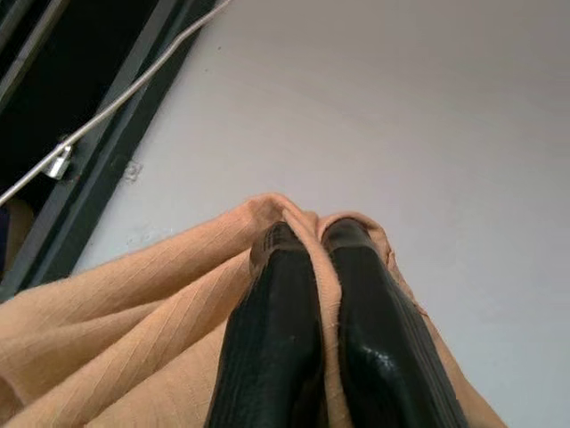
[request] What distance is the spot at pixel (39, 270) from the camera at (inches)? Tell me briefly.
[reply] The distance between the lens and the spot at pixel (39, 270) is 25.4 inches.
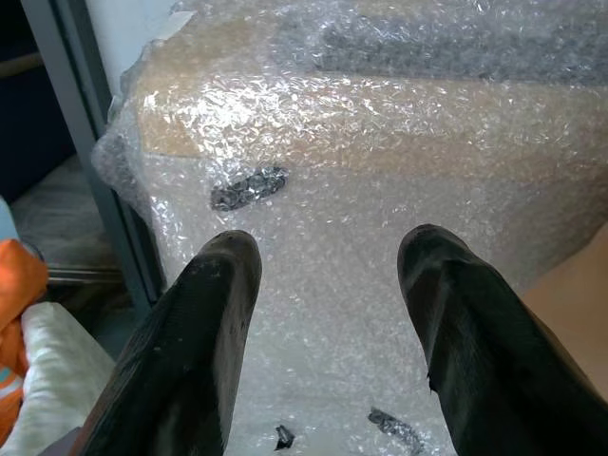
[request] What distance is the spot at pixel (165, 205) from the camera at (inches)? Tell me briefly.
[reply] The distance between the lens and the spot at pixel (165, 205) is 9.6 inches.
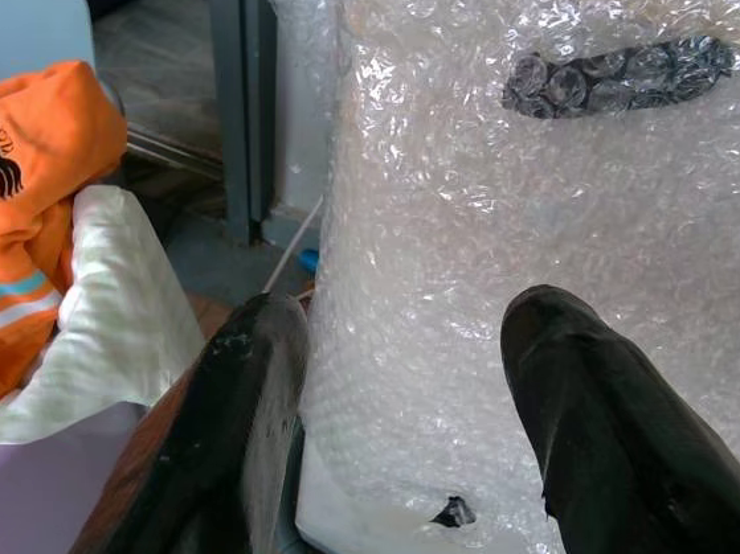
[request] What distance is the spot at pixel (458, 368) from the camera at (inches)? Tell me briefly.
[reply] The distance between the lens and the spot at pixel (458, 368) is 8.8 inches.
